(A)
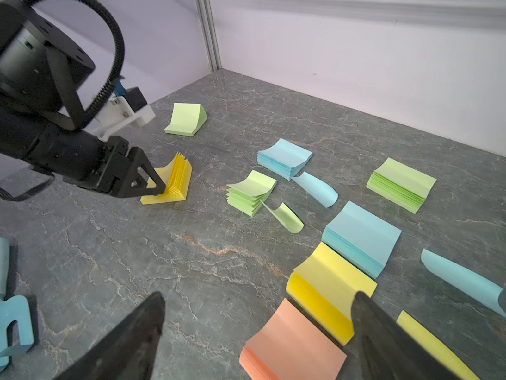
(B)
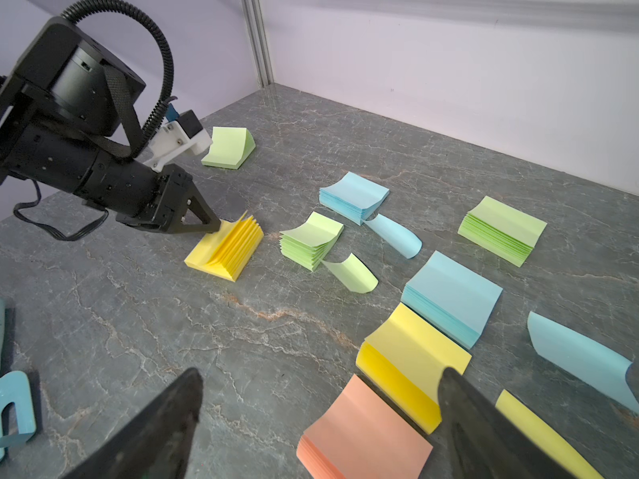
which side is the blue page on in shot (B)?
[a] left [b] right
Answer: [b]
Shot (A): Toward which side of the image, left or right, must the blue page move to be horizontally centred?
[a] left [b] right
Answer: [a]
